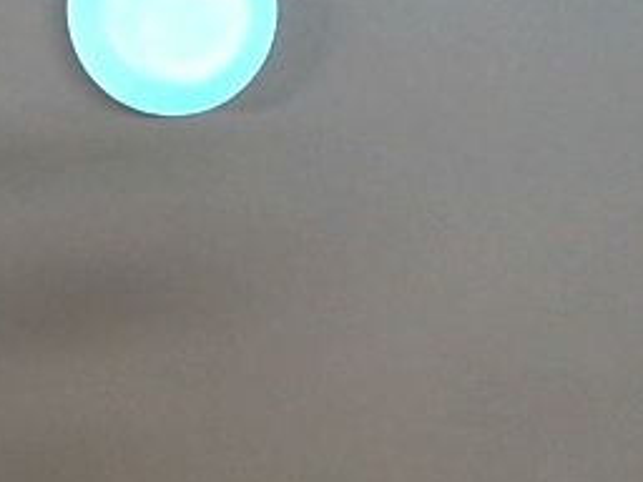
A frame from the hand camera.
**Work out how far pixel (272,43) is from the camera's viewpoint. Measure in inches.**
roughly 23.2 inches

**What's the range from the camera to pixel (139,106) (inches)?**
roughly 22.3 inches

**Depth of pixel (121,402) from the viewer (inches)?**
roughly 25.2 inches

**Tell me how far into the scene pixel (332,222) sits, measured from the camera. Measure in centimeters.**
roughly 61.9 centimeters

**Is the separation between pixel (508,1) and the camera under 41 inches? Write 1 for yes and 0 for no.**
1

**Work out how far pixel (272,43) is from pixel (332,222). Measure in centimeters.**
roughly 11.8 centimeters

